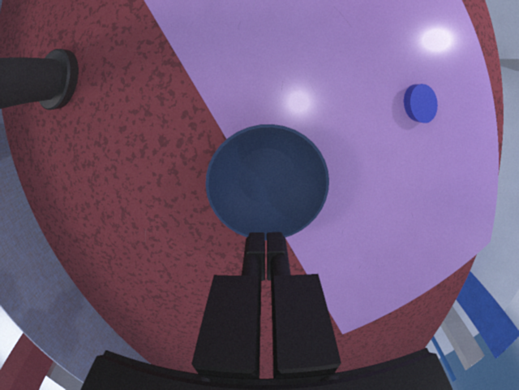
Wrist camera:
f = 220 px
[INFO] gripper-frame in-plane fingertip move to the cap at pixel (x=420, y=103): Right: 19 cm / up: 10 cm.
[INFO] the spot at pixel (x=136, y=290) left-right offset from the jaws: Left: 24 cm.
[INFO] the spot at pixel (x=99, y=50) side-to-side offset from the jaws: Left: 21 cm.
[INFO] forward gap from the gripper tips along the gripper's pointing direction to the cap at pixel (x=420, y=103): 13 cm.
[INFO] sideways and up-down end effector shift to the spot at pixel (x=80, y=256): Left: 35 cm / down: 16 cm.
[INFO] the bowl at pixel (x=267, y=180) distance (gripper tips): 14 cm.
